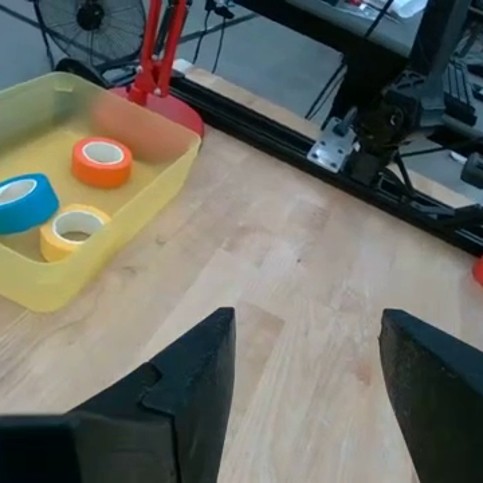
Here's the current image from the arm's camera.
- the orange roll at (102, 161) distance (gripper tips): 43 centimetres
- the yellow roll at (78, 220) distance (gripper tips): 35 centimetres
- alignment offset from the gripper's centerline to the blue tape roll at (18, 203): left: 21 centimetres; down: 3 centimetres
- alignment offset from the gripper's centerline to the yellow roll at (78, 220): left: 18 centimetres; down: 6 centimetres
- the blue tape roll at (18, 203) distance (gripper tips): 33 centimetres
